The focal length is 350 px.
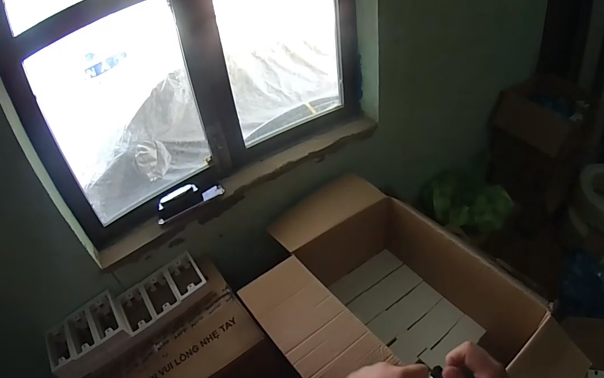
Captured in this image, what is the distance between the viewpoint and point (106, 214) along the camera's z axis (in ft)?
2.436

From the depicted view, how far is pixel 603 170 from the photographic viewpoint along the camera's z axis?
1.220 m

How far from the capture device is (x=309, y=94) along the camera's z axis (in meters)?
3.012

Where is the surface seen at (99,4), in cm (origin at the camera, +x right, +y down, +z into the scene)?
(-39.6, -36.6, 53.0)

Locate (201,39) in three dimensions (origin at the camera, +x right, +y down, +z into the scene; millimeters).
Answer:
(-216, -315, 675)

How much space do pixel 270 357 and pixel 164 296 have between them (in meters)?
0.274

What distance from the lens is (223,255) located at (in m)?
0.836

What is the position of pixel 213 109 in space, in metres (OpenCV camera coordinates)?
(-0.204, -0.186, 0.786)

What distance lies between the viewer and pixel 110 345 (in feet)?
2.064

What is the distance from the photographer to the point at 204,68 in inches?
28.38

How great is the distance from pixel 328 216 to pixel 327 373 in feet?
1.299

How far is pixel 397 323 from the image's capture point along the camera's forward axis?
780mm

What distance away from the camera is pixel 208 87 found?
0.752 metres

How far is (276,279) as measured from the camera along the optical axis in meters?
0.708
